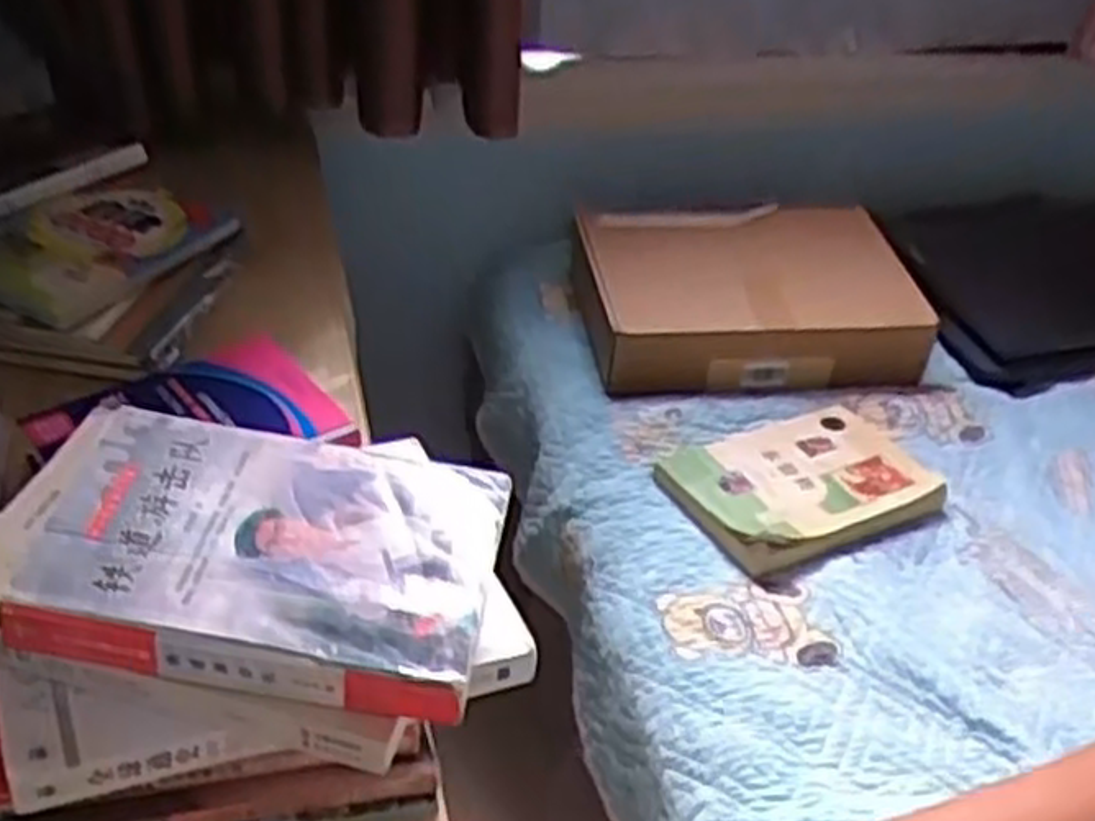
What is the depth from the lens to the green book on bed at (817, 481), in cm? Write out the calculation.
Edge pixels: (654, 467), (945, 497)
Actual size across the line of sight ≈ 29.1 cm
Size in pixels = sqrt((945 - 654)^2 + (497 - 467)^2) = 293 px
Focal length ≈ 1210 px
Depth = focal length * actual size / size in pixels = 1210 * 29.1 / 293 = 120.2 cm
